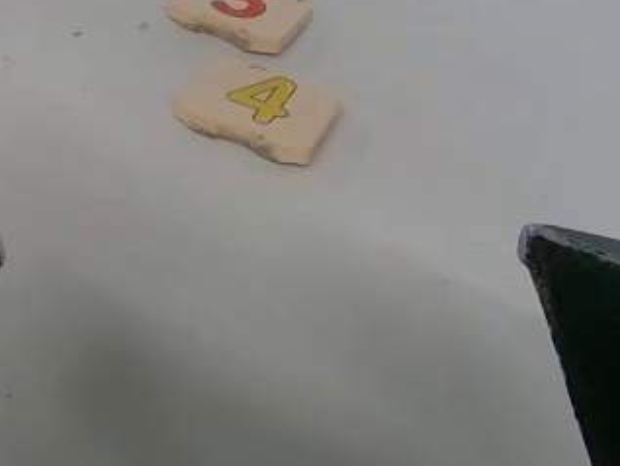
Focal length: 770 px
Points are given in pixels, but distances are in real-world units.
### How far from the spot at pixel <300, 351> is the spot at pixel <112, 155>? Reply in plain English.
Approximately 6.5 centimetres.

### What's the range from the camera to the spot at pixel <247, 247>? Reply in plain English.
Somewhere near 15.8 centimetres.

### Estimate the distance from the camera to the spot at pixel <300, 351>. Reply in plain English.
Approximately 14.0 centimetres.

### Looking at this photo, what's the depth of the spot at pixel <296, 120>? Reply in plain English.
The depth is 18.8 centimetres.

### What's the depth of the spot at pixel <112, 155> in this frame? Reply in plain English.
That's 17.0 centimetres.

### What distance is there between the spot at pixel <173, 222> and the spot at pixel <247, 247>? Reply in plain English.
My estimate is 1.6 centimetres.

